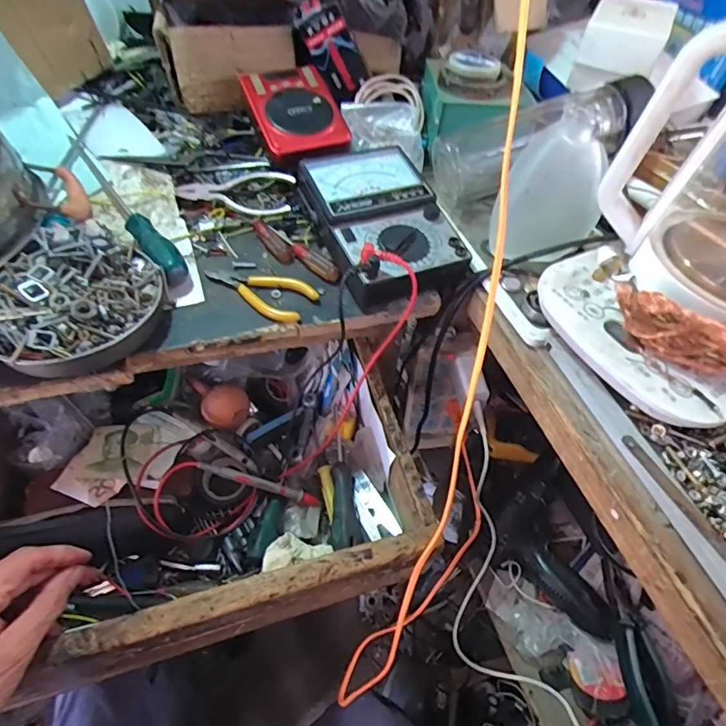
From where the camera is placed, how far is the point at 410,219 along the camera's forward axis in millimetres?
429

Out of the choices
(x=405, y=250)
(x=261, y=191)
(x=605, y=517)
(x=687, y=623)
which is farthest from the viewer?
(x=261, y=191)

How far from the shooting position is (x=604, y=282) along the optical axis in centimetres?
38.1

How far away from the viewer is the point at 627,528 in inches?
12.03

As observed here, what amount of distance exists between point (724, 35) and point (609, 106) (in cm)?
19.5

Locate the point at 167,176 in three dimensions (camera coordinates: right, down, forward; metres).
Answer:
(-0.209, -0.200, 0.495)

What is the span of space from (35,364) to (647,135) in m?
0.465

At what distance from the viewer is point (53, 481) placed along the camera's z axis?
433mm

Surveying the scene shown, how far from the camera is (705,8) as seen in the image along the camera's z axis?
2.104 feet

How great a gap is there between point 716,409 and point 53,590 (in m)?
0.468

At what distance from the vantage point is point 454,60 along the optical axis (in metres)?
0.498

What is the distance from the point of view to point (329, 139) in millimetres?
477

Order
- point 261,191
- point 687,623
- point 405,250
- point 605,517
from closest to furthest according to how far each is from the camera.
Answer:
point 687,623, point 605,517, point 405,250, point 261,191

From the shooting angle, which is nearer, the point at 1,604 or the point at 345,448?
the point at 1,604

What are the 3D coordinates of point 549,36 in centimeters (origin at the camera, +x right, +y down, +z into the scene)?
(25.4, -44.4, 62.9)

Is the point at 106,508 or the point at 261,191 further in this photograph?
the point at 261,191

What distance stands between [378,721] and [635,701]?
301mm

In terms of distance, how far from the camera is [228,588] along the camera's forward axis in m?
0.346

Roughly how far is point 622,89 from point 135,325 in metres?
0.504

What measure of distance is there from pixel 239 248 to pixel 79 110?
0.270 meters

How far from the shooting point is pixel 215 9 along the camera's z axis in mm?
575

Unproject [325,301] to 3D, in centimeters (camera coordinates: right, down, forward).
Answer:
(-3.4, -5.5, 41.8)
